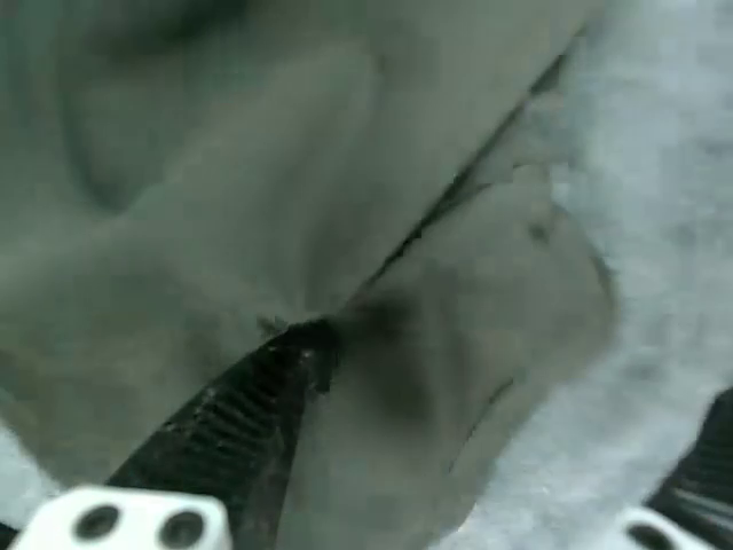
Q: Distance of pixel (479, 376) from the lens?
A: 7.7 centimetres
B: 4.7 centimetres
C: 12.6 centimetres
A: C
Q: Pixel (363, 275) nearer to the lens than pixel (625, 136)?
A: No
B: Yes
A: A
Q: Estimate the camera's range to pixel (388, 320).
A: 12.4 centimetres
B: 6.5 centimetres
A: A
